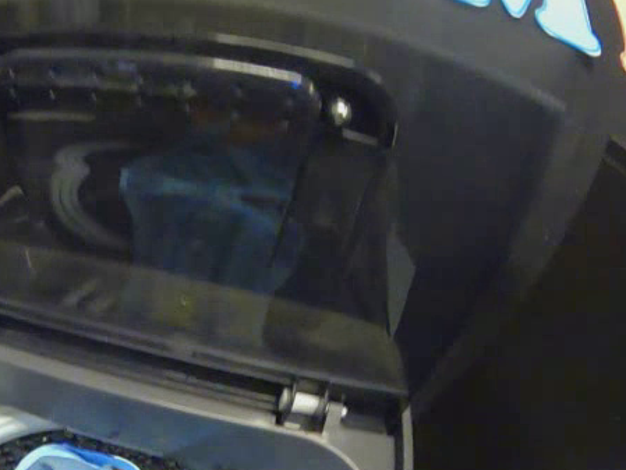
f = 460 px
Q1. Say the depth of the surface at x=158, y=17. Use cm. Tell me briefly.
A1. Around 16 centimetres.

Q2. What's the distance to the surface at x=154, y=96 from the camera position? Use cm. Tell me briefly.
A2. About 17 centimetres.

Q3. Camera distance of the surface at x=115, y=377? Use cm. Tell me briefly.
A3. Looks like 25 centimetres.

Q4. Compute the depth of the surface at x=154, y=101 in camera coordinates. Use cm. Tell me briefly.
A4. Looks like 17 centimetres.

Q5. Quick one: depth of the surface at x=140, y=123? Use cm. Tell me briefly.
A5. Maybe 18 centimetres.

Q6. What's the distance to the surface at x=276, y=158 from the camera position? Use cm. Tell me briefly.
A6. Its depth is about 19 centimetres.

